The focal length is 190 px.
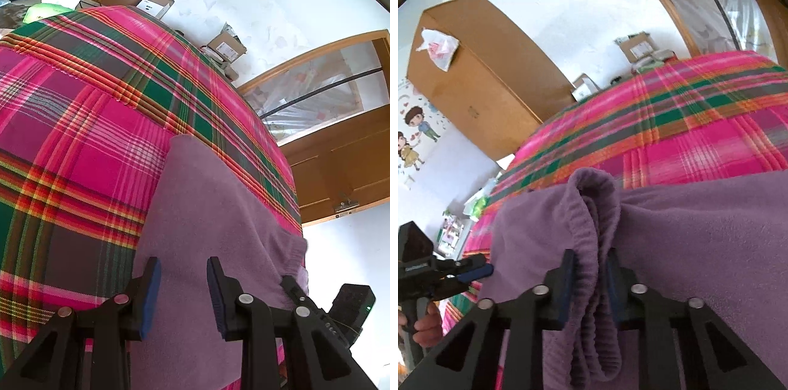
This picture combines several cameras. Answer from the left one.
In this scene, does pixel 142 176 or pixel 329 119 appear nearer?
pixel 142 176

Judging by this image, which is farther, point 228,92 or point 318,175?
point 318,175

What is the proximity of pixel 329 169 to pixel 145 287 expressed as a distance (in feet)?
5.203

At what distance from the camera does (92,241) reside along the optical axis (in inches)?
4.16

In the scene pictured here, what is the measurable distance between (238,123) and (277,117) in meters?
1.612

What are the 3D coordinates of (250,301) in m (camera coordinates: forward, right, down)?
(0.074, 0.026, 0.047)

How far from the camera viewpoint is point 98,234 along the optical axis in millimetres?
110

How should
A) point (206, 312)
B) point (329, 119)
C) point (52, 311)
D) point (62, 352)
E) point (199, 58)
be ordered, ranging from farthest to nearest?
point (329, 119) → point (199, 58) → point (206, 312) → point (52, 311) → point (62, 352)

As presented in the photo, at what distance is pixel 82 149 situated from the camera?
0.118 meters

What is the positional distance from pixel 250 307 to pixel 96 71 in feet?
0.744

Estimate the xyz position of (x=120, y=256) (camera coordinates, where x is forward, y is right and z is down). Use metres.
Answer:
(0.116, -0.050, 0.040)

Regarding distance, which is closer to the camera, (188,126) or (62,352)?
(62,352)

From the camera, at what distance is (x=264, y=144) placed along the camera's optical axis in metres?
0.492

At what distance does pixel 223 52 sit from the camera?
933 millimetres

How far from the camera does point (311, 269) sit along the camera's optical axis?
1201 millimetres

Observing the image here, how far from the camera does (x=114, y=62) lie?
16.7 cm

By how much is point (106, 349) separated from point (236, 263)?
0.149 m

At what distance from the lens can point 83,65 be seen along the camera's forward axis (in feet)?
0.444

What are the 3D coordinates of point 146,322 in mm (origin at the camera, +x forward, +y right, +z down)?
(67, -20, 54)

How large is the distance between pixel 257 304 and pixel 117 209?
0.345ft

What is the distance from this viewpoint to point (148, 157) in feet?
0.534

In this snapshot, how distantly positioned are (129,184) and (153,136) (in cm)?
6.2

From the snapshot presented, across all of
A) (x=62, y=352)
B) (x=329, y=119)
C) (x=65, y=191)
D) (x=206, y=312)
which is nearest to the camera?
(x=62, y=352)
